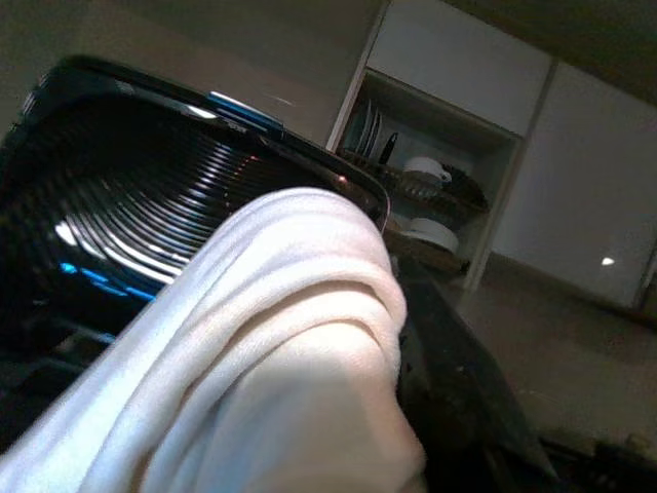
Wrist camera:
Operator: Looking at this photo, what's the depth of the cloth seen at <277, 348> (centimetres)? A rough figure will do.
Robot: 6 cm
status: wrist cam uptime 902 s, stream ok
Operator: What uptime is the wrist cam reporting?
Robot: 902 s
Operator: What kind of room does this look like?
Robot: A kitchen
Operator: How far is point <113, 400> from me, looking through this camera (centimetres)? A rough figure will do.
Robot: 7 cm
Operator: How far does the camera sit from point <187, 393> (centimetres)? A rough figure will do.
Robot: 6 cm
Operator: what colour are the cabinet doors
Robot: White
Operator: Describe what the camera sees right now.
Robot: A bunched, pale fabric fills the lower part of the view, in front of a glossy black panel with curved ridges. Behind it, on the right, are white cabinets with an open section holding plates and other dishes. The view is tilted and the background is dim.
